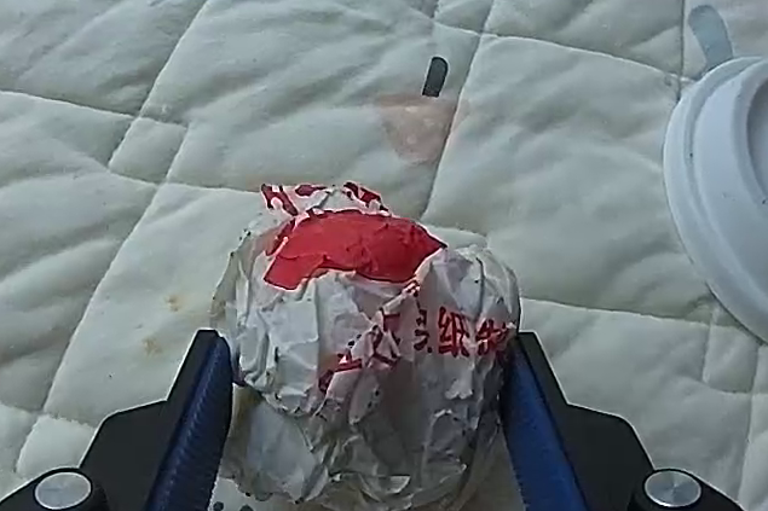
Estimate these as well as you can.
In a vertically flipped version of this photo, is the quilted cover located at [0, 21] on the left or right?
left
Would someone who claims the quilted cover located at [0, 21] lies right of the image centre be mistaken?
yes
